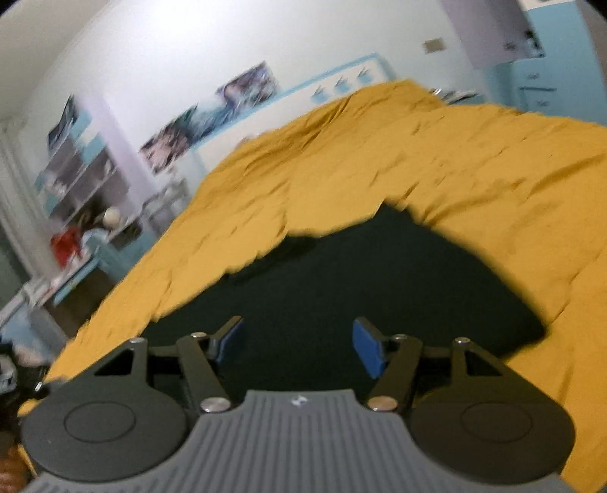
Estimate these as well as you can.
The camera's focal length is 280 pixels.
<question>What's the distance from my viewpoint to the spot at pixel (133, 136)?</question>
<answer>Its depth is about 2.1 m.</answer>
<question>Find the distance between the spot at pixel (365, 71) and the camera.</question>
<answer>Approximately 1.6 m.</answer>
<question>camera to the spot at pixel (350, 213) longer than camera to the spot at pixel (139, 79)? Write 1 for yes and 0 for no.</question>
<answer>0</answer>
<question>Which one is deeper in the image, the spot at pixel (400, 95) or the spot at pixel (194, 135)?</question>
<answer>The spot at pixel (194, 135) is more distant.</answer>
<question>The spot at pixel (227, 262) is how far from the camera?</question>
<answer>Its depth is about 0.6 m.</answer>
